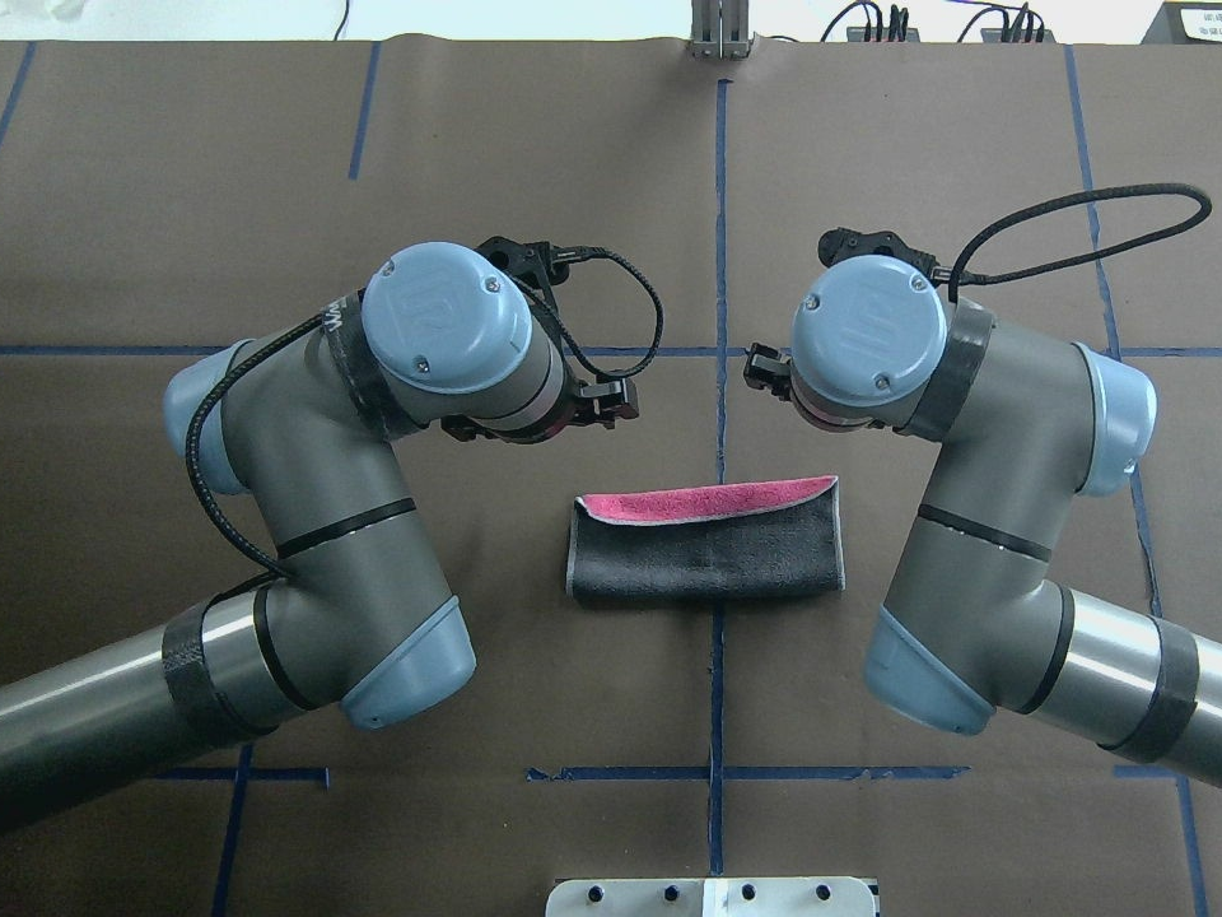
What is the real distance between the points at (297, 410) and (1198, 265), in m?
0.873
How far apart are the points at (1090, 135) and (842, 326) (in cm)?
70.6
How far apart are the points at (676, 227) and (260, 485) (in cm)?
57.3
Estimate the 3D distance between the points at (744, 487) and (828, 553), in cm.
9.8
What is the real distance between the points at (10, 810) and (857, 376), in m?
0.480
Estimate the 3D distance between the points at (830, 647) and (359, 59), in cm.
84.7
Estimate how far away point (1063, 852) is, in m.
0.735
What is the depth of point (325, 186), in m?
0.968
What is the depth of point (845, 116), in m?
1.001
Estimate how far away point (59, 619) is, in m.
0.795
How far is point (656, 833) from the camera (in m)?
0.739
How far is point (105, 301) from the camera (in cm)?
90.8
